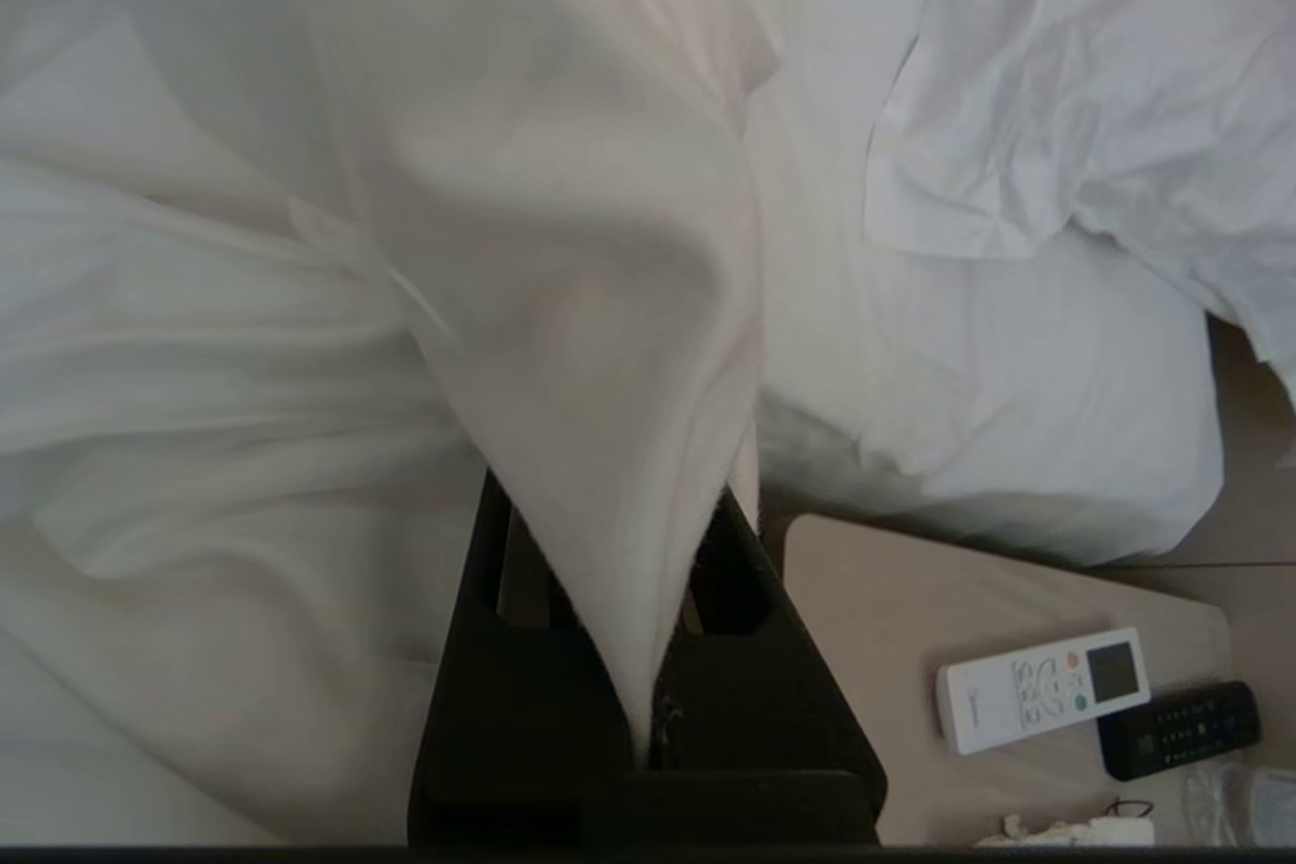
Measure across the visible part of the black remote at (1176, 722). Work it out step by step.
Actual size ≈ 4.8 cm
Opposite edges: (1168, 692), (1188, 763)
Size in pixels = √((1188 - 1168)² + (763 - 692)²) = 74 px
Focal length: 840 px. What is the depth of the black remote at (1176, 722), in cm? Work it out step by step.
Distance from the camera = focal length × actual size / size in pixels = 840 × 4.8 / 74 = 54.5 cm
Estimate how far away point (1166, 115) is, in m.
0.412
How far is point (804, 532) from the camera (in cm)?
47.2
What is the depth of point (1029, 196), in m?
0.423
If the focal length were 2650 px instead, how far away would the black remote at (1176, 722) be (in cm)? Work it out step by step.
Distance from the camera = focal length × actual size / size in pixels = 2650 × 4.8 / 74 = 171.9 cm
